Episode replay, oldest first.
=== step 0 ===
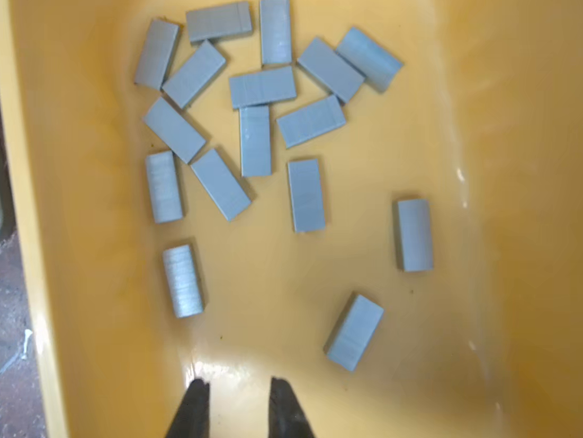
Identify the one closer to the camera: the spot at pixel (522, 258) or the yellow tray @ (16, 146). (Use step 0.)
Closer: the yellow tray @ (16, 146)
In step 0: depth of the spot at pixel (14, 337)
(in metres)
0.145 metres or so.
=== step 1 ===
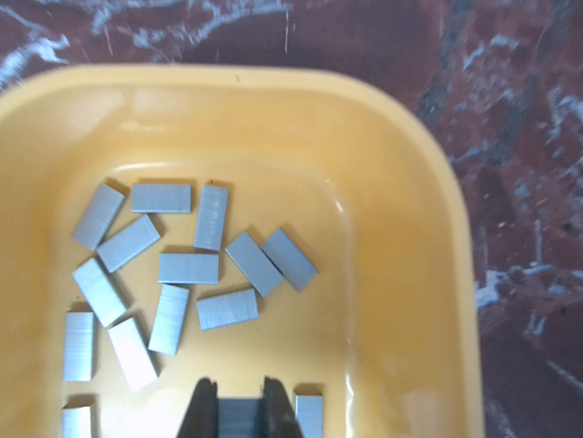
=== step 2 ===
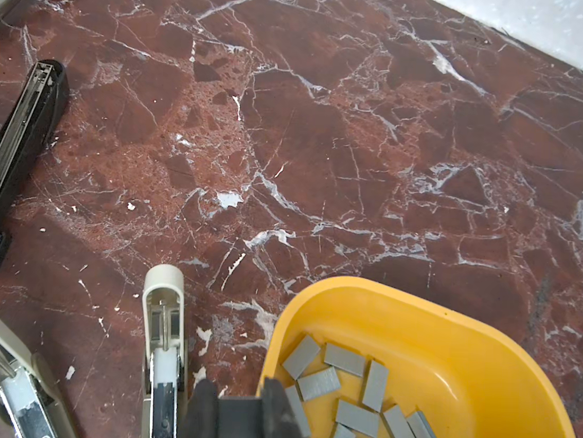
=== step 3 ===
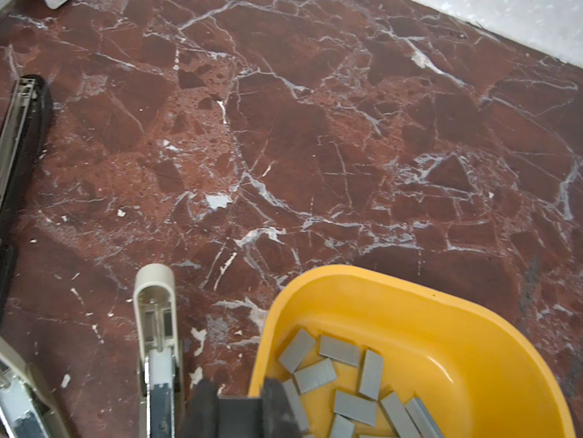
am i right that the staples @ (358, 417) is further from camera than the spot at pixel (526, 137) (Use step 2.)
no
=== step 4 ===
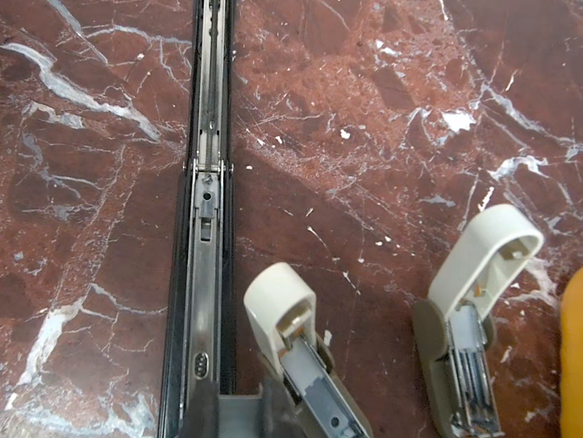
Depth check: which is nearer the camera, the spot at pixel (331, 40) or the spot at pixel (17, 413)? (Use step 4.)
The spot at pixel (17, 413) is closest.
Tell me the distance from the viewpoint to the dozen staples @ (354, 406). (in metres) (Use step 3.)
0.249 metres.
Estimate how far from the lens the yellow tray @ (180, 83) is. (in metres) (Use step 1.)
Estimated at 0.105 metres.
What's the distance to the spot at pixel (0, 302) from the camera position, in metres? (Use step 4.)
Approximately 0.163 metres.
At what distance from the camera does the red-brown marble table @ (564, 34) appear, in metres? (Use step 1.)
The depth is 0.213 metres.
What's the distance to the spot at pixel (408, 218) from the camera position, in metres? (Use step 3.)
About 0.333 metres.
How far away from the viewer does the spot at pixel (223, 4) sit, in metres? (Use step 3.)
Maybe 0.399 metres.
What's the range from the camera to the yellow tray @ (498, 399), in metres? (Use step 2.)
Close to 0.255 metres.
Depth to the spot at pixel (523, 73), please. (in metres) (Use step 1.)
0.207 metres.
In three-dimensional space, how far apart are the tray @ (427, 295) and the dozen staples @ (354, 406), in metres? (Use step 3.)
It comes to 0.083 metres.
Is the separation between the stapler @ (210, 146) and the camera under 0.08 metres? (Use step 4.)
no
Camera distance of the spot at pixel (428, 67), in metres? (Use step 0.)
About 0.160 metres from the camera.
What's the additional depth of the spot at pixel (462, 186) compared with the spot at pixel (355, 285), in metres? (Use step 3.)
It's 0.129 metres deeper.
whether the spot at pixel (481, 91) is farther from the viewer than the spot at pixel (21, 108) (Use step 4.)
yes
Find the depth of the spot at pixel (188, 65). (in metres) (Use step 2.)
0.333 metres or so.
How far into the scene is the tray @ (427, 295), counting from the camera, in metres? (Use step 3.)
About 0.230 metres.
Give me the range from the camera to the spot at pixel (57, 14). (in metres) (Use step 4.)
The camera is 0.205 metres from the spot at pixel (57, 14).
